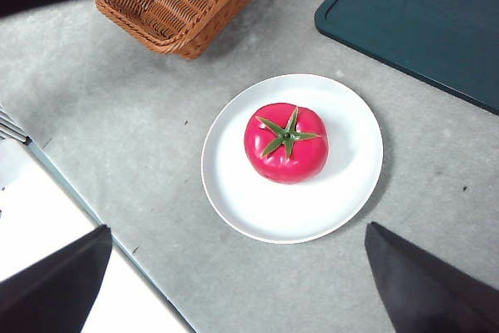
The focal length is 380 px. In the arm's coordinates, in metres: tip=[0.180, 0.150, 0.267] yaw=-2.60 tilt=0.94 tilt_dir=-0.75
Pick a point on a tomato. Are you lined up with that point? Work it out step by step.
Tomato: pixel (287, 142)
Where the gripper would land if lowered vertically: (338, 313)
Offset right in the picture ≈ -0.019 m
Offset up in the picture ≈ 0.133 m
Picture right, in the arm's axes = (cos(yaw), sin(yaw)) = (cos(-2.60), sin(-2.60)) = (-0.857, -0.516)
Picture up, in the arm's axes = (-sin(yaw), cos(yaw)) = (0.516, -0.857)
Move = offset right · picture right + offset up · picture up = -0.019 · (-0.857, -0.516) + 0.133 · (0.516, -0.857) = (0.085, -0.104) m
New position = tip + move = (0.180, 0.150) + (0.085, -0.104) = (0.265, 0.046) m
Distance to move = √(0.085² + (-0.104)²) = 0.134 m
Lined up (within 0.02 m)? 0.134 ≥ 0.02, so no
